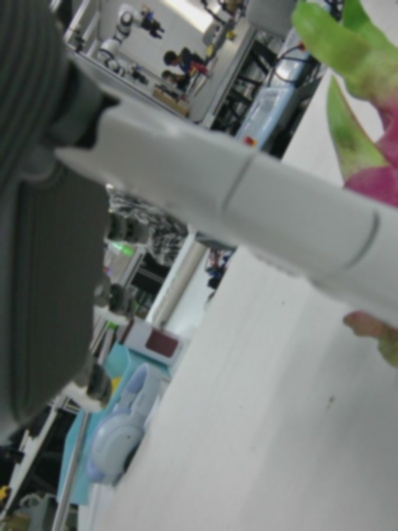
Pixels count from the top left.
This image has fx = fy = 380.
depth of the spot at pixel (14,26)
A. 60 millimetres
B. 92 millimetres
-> A
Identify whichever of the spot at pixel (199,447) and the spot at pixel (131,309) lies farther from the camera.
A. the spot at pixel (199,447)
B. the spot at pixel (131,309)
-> A
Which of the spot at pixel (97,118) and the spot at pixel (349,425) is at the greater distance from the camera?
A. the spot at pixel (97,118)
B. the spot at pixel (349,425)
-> B
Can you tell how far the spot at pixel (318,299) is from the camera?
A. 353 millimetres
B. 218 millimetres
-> A
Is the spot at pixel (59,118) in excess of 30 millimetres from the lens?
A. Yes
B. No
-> A
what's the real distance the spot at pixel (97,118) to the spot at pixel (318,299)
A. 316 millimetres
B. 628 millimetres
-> A
